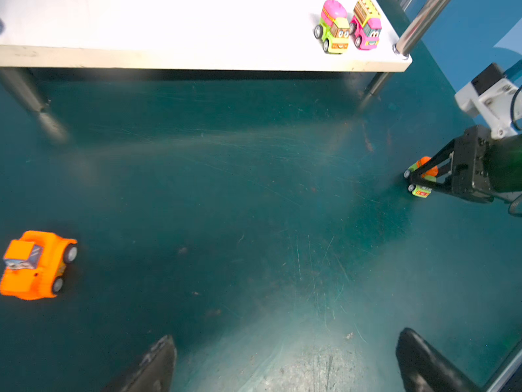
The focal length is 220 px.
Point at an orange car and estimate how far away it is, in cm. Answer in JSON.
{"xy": [37, 256], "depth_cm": 15.2}
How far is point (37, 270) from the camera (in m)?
0.151
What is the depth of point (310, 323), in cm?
22.6
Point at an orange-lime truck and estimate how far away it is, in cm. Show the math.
Location: (332, 30)
Edge pixels: (315, 26), (348, 26)
Apparent size = 348 - 315 = 33 px
True size ≈ 4.0 cm
Depth = focal length * true size / apparent size = 220 * 4.0 / 33 = 26.7 cm
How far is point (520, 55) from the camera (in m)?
0.439
